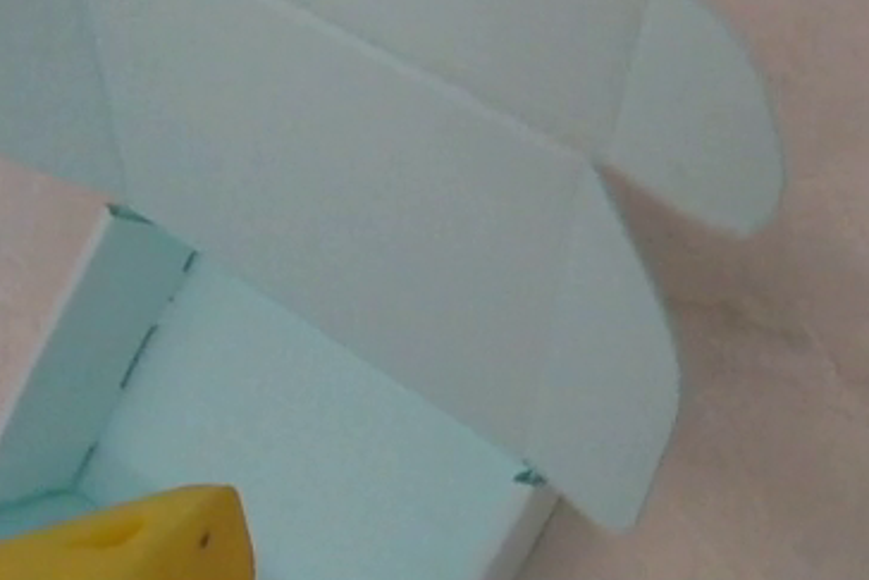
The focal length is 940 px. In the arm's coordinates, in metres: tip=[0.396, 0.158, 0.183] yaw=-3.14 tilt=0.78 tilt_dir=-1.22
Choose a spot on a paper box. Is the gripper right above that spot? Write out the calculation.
Paper box: pixel (302, 153)
Where the gripper would land: (794, 467)
Offset right in the picture ≈ -0.091 m
Offset up in the picture ≈ 0.070 m
Picture right, in the arm's axes = (cos(yaw), sin(yaw)) = (cos(-3.14), sin(-3.14)) = (-1.000, -0.002)
Picture up, in the arm's axes = (-sin(yaw), cos(yaw)) = (0.002, -1.000)
Move = offset right × picture right + offset up × picture up = -0.091 × (-1.000, -0.002) + 0.070 × (0.002, -1.000) = (0.091, -0.070) m
Target = tip + move = (0.396, 0.158) + (0.091, -0.070) = (0.487, 0.088) m
Distance to move = √(0.091² + (-0.070)²) = 0.115 m
Lined up (within 0.02 m)? 0.115 ≥ 0.02, so no
